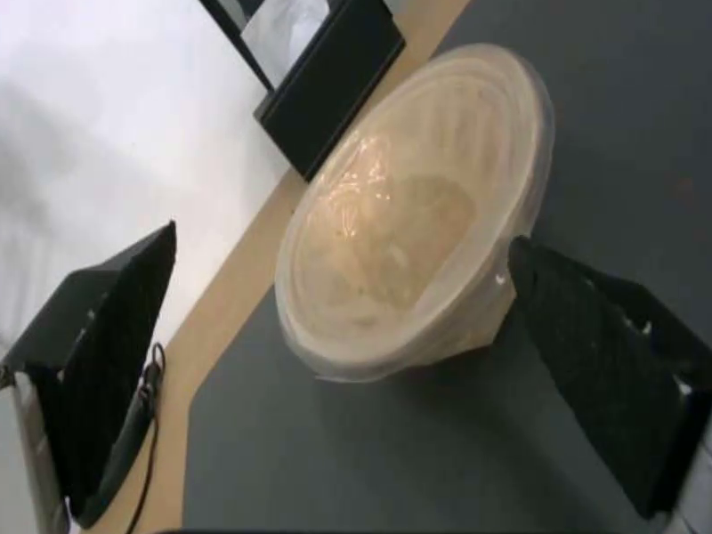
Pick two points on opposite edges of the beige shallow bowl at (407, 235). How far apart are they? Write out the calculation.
Physical size: about 15.1 cm
Edges: (365, 379), (463, 48)
Size in the image = sqrt((463 - 365)^2 + (379 - 48)^2) = 345 px
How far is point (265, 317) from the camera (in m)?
0.455
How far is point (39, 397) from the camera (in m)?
0.075
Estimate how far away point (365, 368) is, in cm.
16.0
